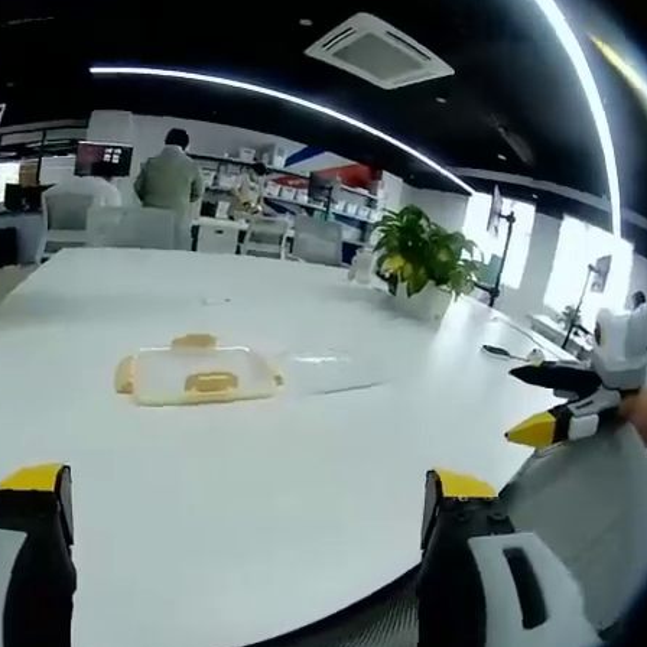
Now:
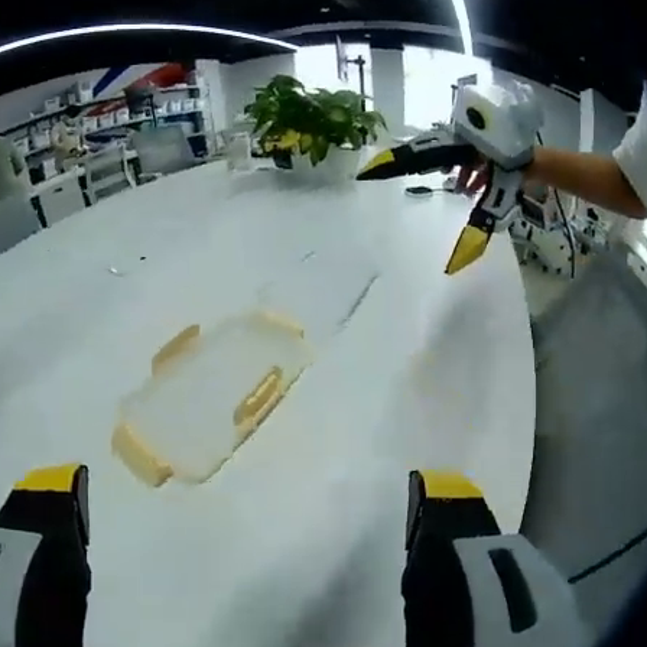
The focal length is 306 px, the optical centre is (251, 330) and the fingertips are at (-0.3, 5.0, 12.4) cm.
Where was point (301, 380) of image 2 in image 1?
[250, 400]
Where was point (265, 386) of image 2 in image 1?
[216, 377]
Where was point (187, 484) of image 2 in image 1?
[134, 400]
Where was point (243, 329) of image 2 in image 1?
[243, 357]
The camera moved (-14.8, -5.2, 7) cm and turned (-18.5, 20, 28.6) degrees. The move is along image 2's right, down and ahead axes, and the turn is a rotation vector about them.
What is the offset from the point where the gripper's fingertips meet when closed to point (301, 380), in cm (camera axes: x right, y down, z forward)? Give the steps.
Same point in image 1: (250, 400)
Lens distortion: small
With the camera's turn undone = (250, 400) rotated by (18.5, -20, -28.6) degrees = (154, 323)
Shift in x = 154 - 301 = -147 px
Pixels from centre = 154 - 251 = -97 px
Depth = (focal length × move right - pixels from centre × move ahead) / shift = (306 × (-14.8) - (-97) × 7) / (-147) = (-4528.8 - (-679)) / (-147) = -3849.8 / (-147) = 26.2 cm
Right of the camera = (x - centre x) × depth / focal length = (301 - 251) × 26.2 / 306 = 4.3 cm
Down from the camera = (y - centre y) × depth / focal length = (380 - 330) × 26.2 / 306 = 4.3 cm
From the fingertips = (right, down, depth) - fingertips = (4.3, 4.3, 26.2) - (-0.3, 5.0, 12.4) = (4.6, -0.7, 13.8) cm
Between the fingers? no
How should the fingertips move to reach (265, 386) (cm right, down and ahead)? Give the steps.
Same point in image 1: (216, 377)
Lens distortion: small
With the camera's turn undone = (216, 377) rotated by (18.5, -20, -28.6) degrees = (108, 321)
Shift in x = 108 - 265 = -157 px
Pixels from centre = 108 - 251 = -143 px
Depth = (focal length × move right - pixels from centre × move ahead) / shift = (306 × (-14.8) - (-143) × 7) / (-157) = (-4528.8 - (-1001)) / (-157) = -3527.8 / (-157) = 22.5 cm
Right of the camera = (x - centre x) × depth / focal length = (265 - 251) × 22.5 / 306 = 1.0 cm
Down from the camera = (y - centre y) × depth / focal length = (386 - 330) × 22.5 / 306 = 4.1 cm
From the fingertips = (right, down, depth) - fingertips = (1.0, 4.1, 22.5) - (-0.3, 5.0, 12.4) = (1.3, -0.9, 10.1) cm
Between the fingers? no
